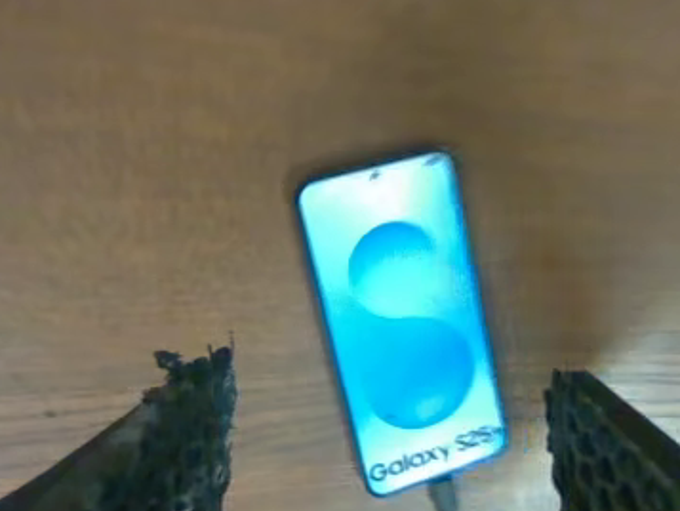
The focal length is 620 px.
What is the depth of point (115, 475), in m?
0.061
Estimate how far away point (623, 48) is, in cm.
32.6
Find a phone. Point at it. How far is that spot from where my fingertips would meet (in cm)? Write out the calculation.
Where the fingertips would meet: pixel (397, 401), depth ≈ 9.5 cm
Phone: pixel (383, 218), depth ≈ 28.5 cm
Ahead = object depth - fingertip depth = 28.5 - 9.5 = 19.0 cm
Right of the fingertips ≈ -0.8 cm
Down from the fingertips ≈ -1.7 cm
Straight-line distance = √(ahead² + right² + down²) = √(19.0² + (-0.8)² + (-1.7)²) = 19.1 cm
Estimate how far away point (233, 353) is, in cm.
28.1
